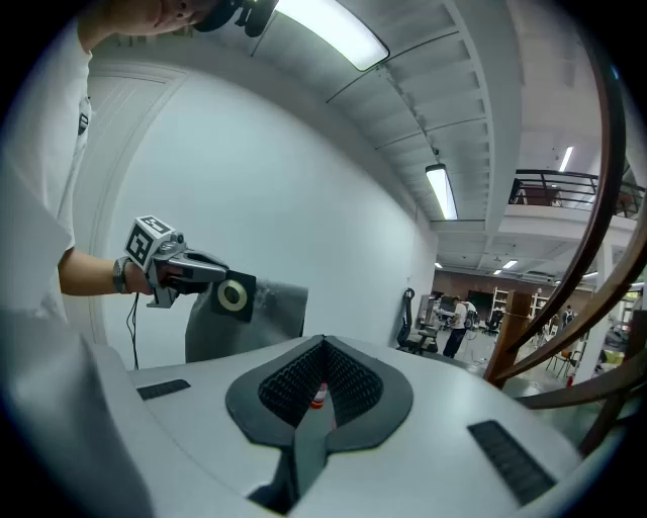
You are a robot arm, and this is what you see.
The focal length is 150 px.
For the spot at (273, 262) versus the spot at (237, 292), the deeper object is the spot at (273, 262).
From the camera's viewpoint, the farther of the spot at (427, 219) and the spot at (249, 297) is the spot at (427, 219).
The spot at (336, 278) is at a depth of 1.17 m.
